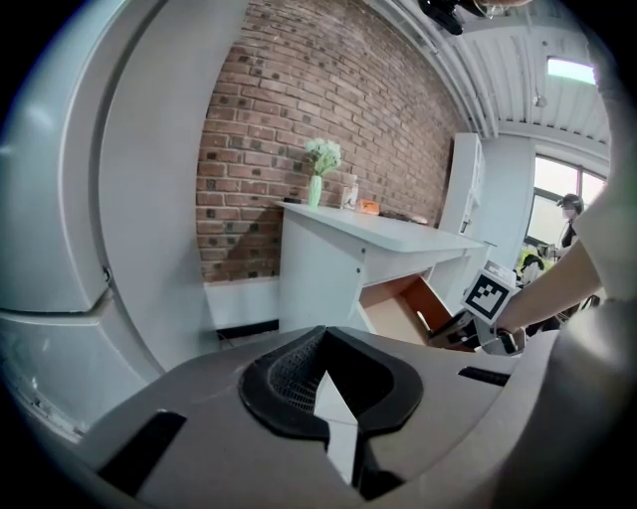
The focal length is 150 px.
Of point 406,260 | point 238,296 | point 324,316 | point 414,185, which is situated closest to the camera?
point 406,260

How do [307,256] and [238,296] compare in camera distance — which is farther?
[238,296]

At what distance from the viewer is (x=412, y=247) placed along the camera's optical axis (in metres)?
0.161

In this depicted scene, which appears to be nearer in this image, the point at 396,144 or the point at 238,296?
the point at 238,296

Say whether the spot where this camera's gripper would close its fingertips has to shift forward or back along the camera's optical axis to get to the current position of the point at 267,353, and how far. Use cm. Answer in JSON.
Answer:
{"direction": "back", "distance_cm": 4.4}

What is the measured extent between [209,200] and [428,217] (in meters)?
1.836

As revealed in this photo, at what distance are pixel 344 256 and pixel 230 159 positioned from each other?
60.9 centimetres

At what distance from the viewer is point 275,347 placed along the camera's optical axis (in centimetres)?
7.4

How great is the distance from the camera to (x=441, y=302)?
14.09 inches

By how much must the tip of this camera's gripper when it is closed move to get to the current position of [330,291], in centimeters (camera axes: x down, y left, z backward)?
(2.6, -0.9, -19.7)

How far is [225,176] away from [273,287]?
1.923ft

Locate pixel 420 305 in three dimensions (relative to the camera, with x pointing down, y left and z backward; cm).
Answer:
(16.5, -31.0, -41.6)

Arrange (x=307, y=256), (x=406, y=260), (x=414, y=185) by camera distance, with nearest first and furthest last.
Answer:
(x=406, y=260) → (x=307, y=256) → (x=414, y=185)

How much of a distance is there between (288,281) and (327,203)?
46.4cm

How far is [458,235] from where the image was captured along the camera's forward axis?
1295 millimetres

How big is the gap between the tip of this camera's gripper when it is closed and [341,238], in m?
0.173

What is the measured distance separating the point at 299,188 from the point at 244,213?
278 mm

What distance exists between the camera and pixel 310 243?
37.8 centimetres

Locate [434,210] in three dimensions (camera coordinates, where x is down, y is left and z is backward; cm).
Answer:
(-48.8, -125.4, -143.7)

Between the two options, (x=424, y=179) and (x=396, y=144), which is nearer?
(x=396, y=144)

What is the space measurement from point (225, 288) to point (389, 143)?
1.308m

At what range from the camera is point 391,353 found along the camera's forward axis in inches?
2.49

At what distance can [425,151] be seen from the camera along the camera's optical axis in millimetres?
1034

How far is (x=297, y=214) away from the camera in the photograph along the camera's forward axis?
444 millimetres

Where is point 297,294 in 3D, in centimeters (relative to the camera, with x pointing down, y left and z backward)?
(14.2, 8.8, -50.5)

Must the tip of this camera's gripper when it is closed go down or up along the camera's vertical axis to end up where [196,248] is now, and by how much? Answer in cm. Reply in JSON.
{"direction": "up", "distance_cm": 7.5}

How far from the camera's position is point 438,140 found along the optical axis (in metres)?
1.079
